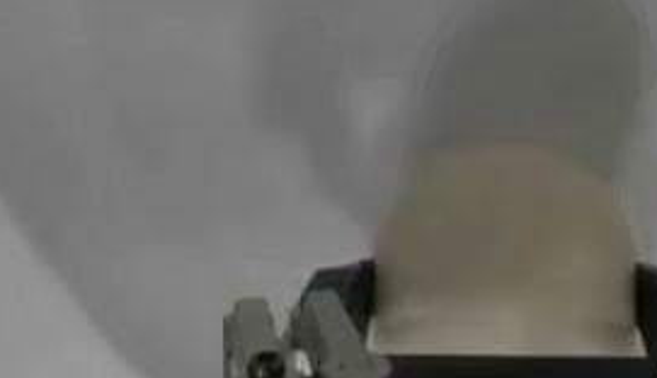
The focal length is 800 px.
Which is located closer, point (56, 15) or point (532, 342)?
point (532, 342)

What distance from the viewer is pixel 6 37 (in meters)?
0.251

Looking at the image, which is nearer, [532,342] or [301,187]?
[532,342]

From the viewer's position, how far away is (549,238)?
0.731 ft

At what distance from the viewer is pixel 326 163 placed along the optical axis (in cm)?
25.9

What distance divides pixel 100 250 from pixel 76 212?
0.014 metres

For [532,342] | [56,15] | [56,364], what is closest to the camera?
[532,342]

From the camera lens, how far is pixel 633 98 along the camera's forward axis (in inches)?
9.59

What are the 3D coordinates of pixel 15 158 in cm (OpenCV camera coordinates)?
(-9.2, -1.0, 25.6)

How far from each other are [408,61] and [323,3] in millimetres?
33

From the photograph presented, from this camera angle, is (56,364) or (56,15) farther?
(56,364)

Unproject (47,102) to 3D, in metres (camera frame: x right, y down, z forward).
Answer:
(-0.083, -0.027, 0.255)

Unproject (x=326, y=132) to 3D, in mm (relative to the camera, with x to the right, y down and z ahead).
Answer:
(0, -19, 258)

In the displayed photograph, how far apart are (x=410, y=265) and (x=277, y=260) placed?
5.1 centimetres

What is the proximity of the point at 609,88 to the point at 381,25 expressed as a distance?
7.6 centimetres

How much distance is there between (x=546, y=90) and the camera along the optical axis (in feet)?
0.811

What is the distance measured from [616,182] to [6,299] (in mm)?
201

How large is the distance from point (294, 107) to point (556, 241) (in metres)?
0.093

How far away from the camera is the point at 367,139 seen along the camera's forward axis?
0.257 meters

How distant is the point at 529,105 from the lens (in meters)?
0.249

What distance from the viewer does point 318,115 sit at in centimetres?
25.7

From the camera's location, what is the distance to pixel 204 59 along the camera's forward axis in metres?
0.258

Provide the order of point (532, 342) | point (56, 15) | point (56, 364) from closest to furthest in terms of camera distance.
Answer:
1. point (532, 342)
2. point (56, 15)
3. point (56, 364)
